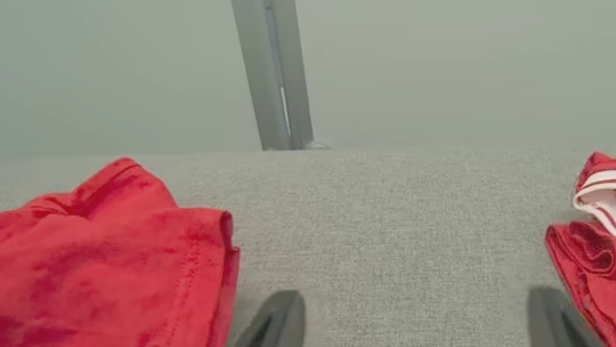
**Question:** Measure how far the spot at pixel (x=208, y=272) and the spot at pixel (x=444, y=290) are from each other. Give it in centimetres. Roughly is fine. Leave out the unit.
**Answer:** 11

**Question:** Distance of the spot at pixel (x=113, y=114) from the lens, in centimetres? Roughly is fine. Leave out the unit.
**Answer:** 74

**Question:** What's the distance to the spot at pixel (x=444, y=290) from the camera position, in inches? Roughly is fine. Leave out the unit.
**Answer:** 10

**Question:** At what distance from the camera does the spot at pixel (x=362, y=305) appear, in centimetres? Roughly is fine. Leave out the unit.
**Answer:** 26

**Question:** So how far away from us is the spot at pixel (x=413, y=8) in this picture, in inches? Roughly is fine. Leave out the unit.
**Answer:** 25

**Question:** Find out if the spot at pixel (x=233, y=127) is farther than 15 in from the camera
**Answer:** yes

